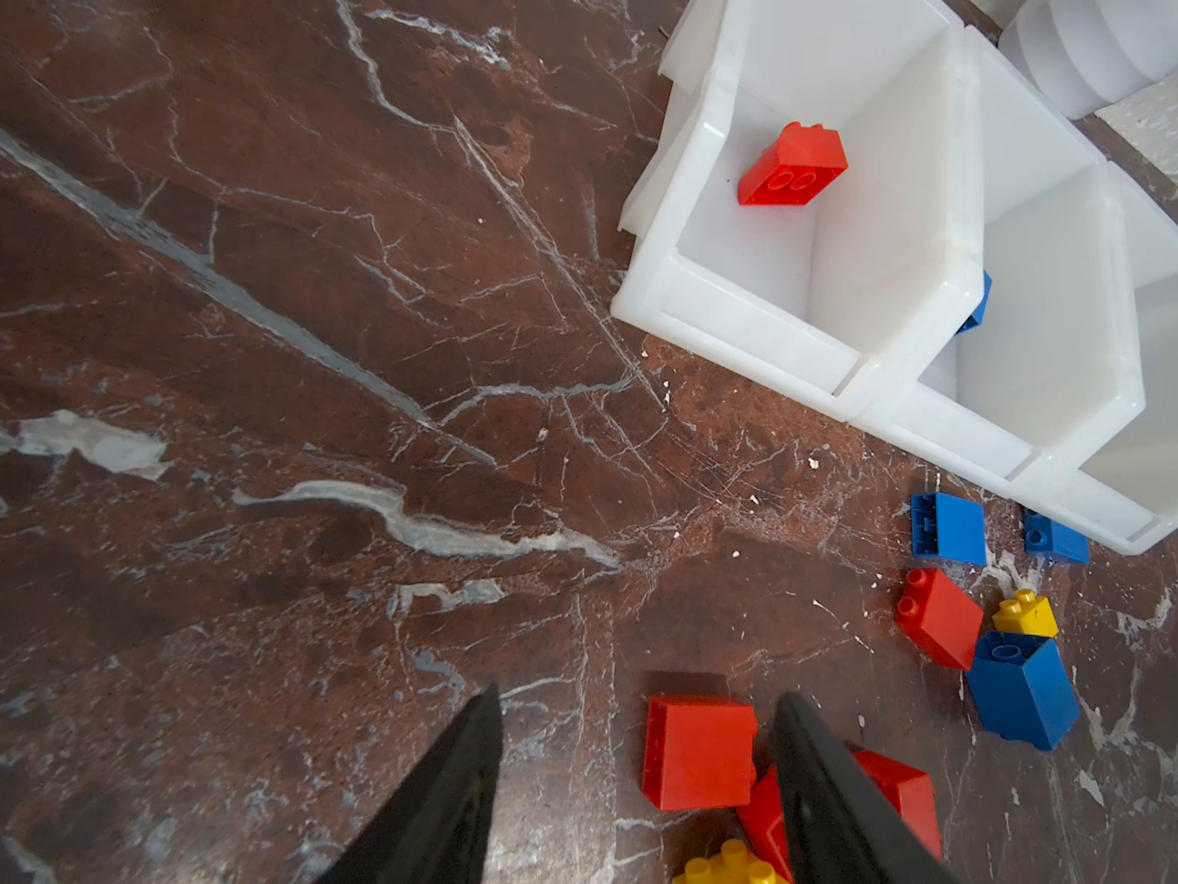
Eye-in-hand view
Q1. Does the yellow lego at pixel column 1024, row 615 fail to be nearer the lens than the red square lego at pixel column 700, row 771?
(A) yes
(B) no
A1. (A) yes

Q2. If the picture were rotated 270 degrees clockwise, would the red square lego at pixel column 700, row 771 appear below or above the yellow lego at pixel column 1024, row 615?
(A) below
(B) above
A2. (A) below

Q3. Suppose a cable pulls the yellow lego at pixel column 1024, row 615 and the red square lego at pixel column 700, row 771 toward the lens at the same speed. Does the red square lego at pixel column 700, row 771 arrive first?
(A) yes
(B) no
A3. (A) yes

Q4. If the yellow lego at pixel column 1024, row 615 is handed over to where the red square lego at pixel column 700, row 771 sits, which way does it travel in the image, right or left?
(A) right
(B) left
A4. (B) left

